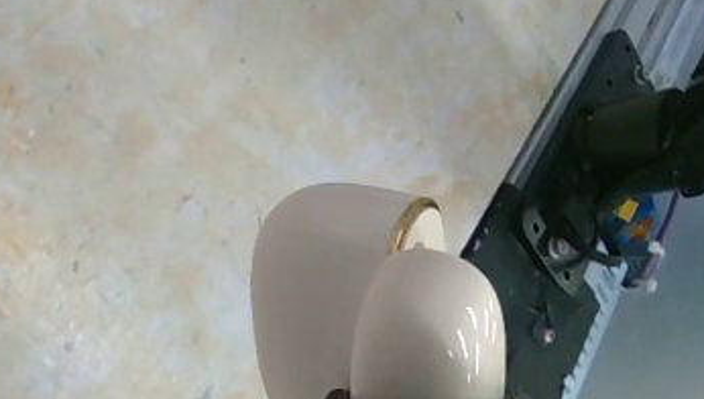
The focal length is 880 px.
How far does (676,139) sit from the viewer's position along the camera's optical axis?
0.48m

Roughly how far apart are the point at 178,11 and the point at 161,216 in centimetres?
8.5

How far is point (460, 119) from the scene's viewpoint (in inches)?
19.39

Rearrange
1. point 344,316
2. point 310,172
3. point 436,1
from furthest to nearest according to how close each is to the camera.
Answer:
point 436,1, point 310,172, point 344,316

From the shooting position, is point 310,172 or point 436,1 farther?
point 436,1

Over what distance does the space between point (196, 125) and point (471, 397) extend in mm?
266

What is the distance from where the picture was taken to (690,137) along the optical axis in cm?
47.2

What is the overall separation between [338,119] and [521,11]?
0.18 meters

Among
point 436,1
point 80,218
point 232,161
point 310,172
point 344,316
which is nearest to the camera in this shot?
point 344,316

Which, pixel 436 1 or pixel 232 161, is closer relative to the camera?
pixel 232 161

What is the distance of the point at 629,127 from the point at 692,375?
23.2 cm

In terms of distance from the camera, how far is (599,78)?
58.4cm

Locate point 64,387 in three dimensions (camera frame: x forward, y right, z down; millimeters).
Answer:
(315, -101, 67)

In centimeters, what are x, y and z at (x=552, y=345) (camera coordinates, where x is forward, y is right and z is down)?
(51.6, 12.1, 8.7)

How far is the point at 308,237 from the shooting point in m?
0.14

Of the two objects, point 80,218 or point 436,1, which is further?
point 436,1

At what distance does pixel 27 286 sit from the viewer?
31.2 cm

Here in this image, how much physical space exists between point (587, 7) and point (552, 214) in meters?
0.17

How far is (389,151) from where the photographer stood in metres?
0.45

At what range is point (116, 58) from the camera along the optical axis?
0.35 m

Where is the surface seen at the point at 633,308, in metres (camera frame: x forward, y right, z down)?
(0.589, 0.195, 0.075)

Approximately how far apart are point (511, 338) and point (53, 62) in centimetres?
28.1

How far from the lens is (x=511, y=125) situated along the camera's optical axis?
1.725ft
